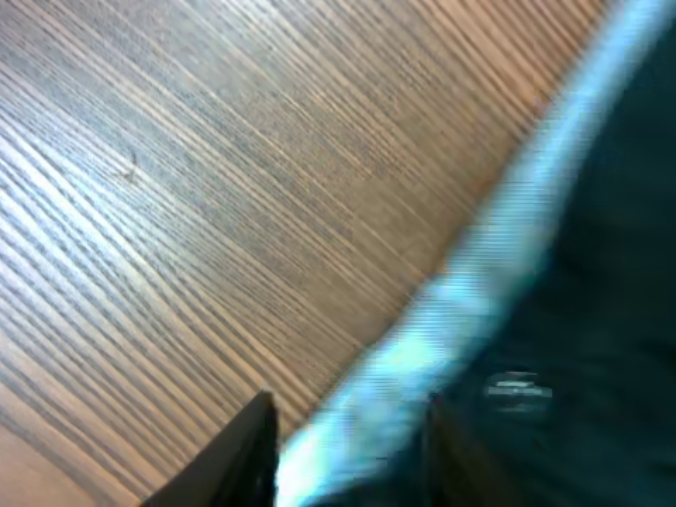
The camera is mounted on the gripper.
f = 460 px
Input: In the image, should the pale strip at pixel x=495, y=268 move up or down to reach the small white tag at pixel x=511, y=392? Return JSON.
Output: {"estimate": "down"}
Input: Does the gripper move away from the small white tag at pixel x=511, y=392 when it travels right? Return JSON.
Output: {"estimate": false}
Input: Assuming the camera doesn't move, which way should the pale strip at pixel x=495, y=268 be pushed sideways so it sits in the horizontal centre of the image? Return JSON.
Output: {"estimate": "left"}
Input: Is advancing the gripper 10 centimeters too little to take its fingertips up to the small white tag at pixel x=511, y=392? Return JSON.
Output: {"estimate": false}
Input: If the gripper travels 10 centimeters the way it's pointing, do its fingertips stop short of the point level with the pale strip at pixel x=495, y=268? Return JSON.
Output: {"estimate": false}
